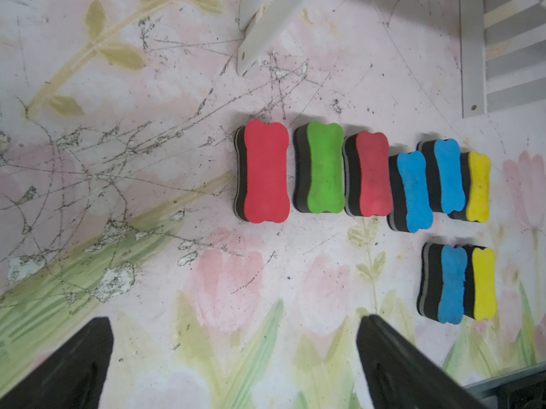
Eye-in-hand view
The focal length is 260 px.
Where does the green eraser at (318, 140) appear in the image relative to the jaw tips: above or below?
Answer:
above
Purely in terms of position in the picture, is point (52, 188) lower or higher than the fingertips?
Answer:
higher
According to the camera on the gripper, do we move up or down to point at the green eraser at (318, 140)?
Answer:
up
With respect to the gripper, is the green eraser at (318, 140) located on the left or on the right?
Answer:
right
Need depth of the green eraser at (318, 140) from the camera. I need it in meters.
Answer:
about 0.212 m
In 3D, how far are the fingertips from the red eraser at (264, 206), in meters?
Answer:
about 0.105 m
